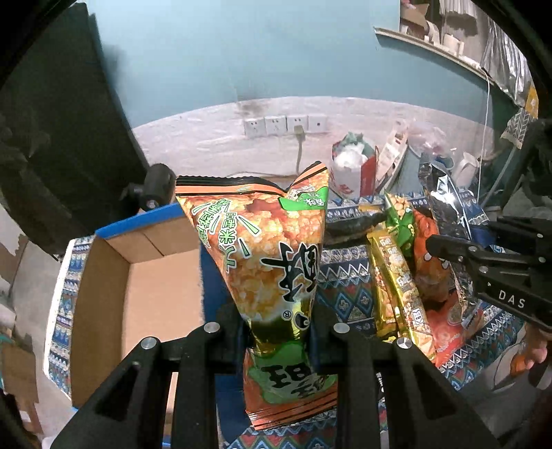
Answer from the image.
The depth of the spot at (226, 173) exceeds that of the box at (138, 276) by 0.61 meters.
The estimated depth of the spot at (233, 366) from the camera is 0.07 meters.
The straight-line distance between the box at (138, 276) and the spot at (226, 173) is 0.72 meters.
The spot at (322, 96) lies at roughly 0.67 meters from the camera.
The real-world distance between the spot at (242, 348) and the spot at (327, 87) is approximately 0.84 meters.
